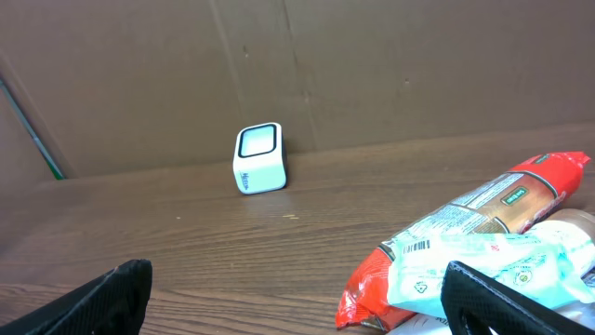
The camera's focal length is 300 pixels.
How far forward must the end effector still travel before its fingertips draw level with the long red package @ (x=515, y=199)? It's 18.1 cm.
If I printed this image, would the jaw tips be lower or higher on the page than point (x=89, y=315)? In the image, the jaw tips appear higher than point (x=89, y=315).
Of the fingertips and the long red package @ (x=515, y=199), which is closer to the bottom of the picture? The fingertips are closer to the bottom edge than the long red package @ (x=515, y=199).
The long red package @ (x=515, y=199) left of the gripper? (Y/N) N
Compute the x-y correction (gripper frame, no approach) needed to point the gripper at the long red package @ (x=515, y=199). Go 21.4 cm to the right and 7.9 cm down.
